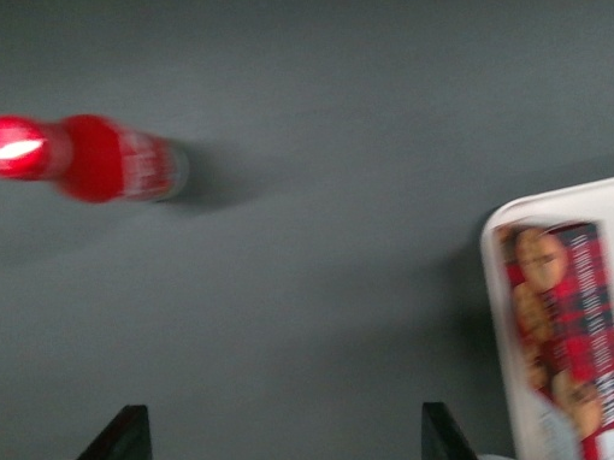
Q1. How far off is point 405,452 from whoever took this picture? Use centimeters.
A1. 40.2 cm

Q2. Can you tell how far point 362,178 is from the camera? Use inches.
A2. 15.3 in

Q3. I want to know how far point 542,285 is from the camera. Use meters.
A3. 0.291 m

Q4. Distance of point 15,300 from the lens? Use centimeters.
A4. 39.0 cm

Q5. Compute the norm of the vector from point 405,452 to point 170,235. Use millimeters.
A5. 279 mm

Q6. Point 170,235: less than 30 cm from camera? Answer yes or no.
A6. no

